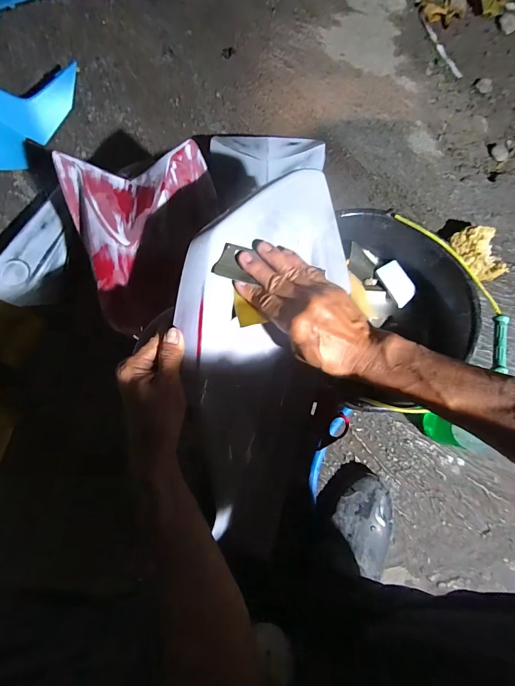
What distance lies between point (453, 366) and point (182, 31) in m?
1.04

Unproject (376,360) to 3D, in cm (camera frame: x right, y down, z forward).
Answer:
(11.0, 1.6, 29.8)

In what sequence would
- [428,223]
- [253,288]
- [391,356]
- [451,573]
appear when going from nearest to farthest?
[391,356] < [253,288] < [451,573] < [428,223]

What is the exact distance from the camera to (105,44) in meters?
0.79

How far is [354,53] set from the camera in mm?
785

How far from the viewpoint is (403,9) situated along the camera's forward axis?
2.787ft

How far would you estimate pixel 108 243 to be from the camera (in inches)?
17.60

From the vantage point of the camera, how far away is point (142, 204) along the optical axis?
461 millimetres

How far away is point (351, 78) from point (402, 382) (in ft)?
2.76

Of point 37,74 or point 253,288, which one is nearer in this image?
point 253,288

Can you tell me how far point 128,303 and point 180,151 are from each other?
23.6cm

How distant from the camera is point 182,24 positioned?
812 millimetres

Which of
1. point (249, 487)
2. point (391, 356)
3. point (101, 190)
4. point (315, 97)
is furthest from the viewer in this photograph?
point (315, 97)

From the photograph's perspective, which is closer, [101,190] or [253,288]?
[253,288]

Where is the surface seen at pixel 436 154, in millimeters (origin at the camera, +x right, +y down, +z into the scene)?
(409, -434, 722)

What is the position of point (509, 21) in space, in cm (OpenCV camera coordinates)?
(68.3, -87.3, 84.5)

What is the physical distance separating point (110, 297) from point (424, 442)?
0.57 meters

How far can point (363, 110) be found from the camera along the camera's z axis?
0.75 m

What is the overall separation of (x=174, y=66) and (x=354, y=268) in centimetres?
71.4

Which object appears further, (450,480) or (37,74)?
(37,74)

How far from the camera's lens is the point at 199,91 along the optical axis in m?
0.75

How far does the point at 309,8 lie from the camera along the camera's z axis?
82.7 cm

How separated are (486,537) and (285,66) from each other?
1.08 meters
